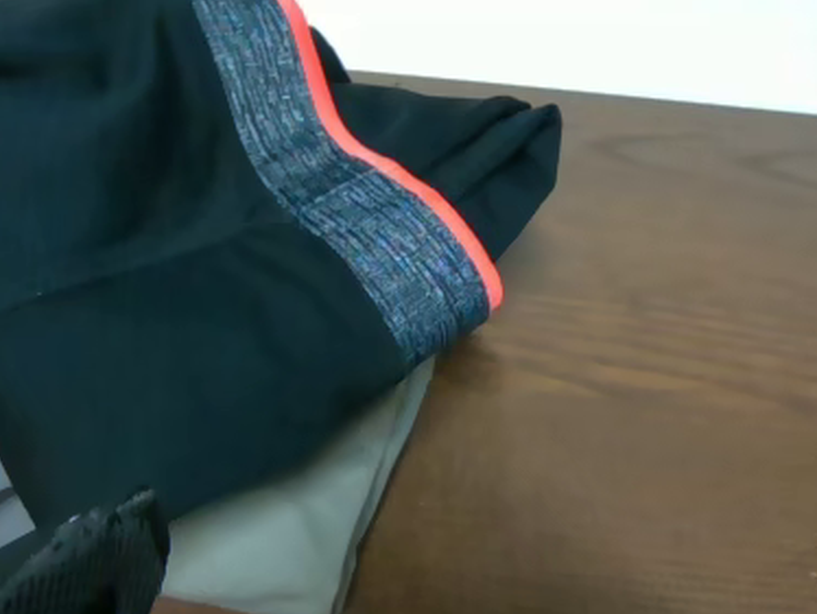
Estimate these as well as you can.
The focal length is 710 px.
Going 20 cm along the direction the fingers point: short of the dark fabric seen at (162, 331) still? no
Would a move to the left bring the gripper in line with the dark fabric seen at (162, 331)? yes
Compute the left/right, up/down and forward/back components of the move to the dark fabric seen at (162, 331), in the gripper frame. 9.3 cm to the left, then 2.8 cm down, then 9.4 cm forward
